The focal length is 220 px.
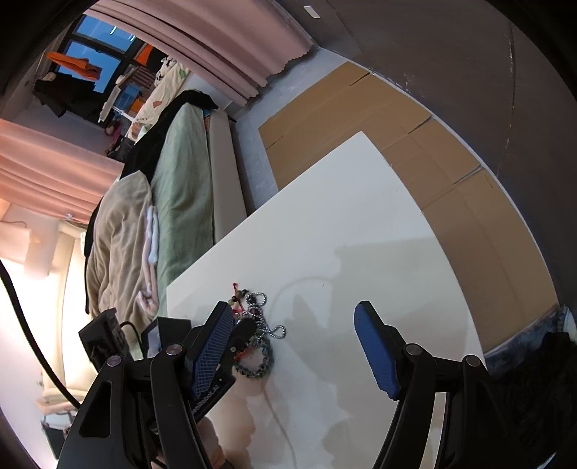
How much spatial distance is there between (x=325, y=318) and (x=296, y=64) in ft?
5.447

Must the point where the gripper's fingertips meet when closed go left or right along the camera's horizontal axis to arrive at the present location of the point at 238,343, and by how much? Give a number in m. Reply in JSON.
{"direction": "left", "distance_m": 0.049}

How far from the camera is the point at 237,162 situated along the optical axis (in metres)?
1.197

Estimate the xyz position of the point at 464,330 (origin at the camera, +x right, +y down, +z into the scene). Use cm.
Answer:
(11.9, 5.6, 11.0)

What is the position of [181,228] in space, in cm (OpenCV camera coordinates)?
(-29.5, -5.2, 54.0)

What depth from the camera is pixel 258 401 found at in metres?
0.206

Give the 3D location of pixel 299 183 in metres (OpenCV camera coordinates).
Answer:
(0.008, -0.072, 0.241)

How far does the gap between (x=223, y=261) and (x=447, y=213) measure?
0.569 metres

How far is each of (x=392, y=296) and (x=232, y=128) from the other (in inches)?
60.86

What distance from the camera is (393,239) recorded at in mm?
162

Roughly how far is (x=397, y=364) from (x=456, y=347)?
0.088 metres

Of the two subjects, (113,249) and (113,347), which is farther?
(113,249)

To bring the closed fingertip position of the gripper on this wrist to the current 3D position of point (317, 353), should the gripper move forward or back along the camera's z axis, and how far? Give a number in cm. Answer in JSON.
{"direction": "forward", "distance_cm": 5.2}

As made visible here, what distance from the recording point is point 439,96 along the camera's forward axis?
435mm

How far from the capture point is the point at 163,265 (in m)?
0.466

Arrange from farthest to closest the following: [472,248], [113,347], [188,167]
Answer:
[188,167] → [472,248] → [113,347]

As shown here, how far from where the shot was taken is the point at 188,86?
1.104 m

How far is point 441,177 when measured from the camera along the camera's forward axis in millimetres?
519

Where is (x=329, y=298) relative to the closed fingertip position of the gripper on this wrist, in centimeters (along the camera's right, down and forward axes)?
(3.2, 0.8, 5.8)

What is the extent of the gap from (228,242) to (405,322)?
0.792ft

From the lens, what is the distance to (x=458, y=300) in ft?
0.390

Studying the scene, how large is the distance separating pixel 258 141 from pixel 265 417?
4.067ft

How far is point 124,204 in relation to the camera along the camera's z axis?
1.862 ft

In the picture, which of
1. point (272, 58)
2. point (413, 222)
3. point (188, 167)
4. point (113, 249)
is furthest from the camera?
point (272, 58)

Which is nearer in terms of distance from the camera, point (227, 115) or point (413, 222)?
point (413, 222)

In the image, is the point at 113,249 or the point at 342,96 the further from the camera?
the point at 342,96

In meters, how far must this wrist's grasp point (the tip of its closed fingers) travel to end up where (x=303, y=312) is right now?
0.076
